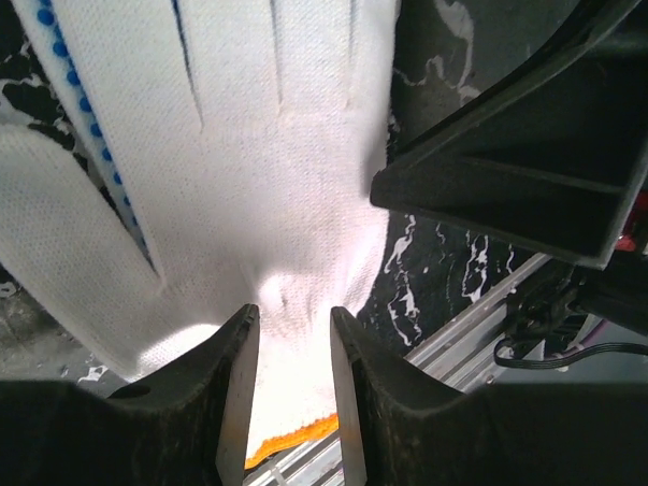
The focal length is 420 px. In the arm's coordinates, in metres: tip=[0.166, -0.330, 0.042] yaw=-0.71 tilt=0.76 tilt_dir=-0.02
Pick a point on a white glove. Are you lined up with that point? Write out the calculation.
White glove: at (241, 112)
Spot straight below the gripper: (271, 298)
Error right in the image ≈ -0.008 m
Error up in the image ≈ 0.067 m
Image right, in the arm's axes = (cos(yaw), sin(yaw)) = (cos(-0.71), sin(-0.71)) = (0.758, -0.652)
Image up, in the arm's axes = (-sin(yaw), cos(yaw)) = (0.652, 0.758)
Move = error right × image right + error up × image up = -0.008 × (0.758, -0.652) + 0.067 × (0.652, 0.758) = (0.038, 0.056) m
Goal = tip + move = (0.166, -0.330) + (0.038, 0.056) = (0.204, -0.274) m
Length of the move = √(0.038² + 0.056²) = 0.068 m
Lined up (within 0.02 m)? 0.068 ≥ 0.02, so no
